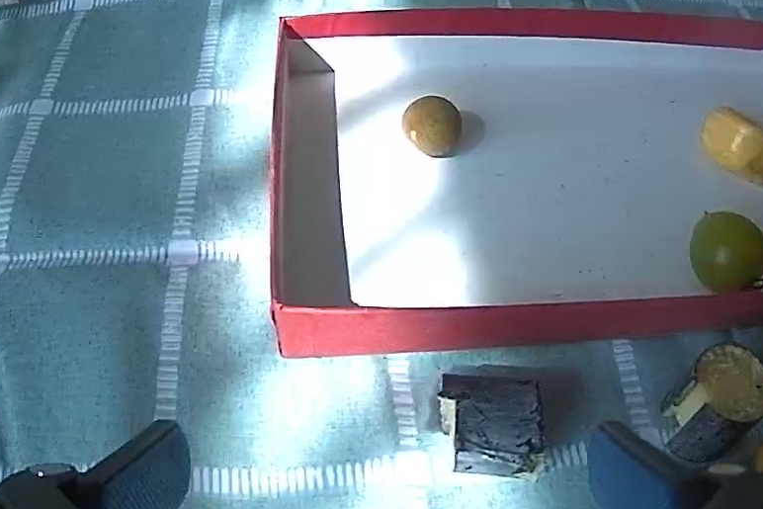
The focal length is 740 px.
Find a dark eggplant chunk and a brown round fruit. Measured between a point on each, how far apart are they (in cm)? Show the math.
Dark eggplant chunk: pixel (495, 436), depth ≈ 23.2 cm
Brown round fruit: pixel (431, 125), depth ≈ 33.1 cm
Difference across the image ≈ 11.8 cm
Depth difference = 33.1 - 23.2 = 9.9 cm
Distance = √(difference across the image² + depth difference²) = √(11.8² + 9.9²) = 15.4 cm
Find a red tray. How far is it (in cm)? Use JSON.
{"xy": [305, 179], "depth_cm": 33.4}
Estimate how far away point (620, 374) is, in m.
0.281
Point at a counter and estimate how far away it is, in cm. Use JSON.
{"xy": [48, 218], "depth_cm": 31.6}
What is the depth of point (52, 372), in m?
0.267
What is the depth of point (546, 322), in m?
0.267
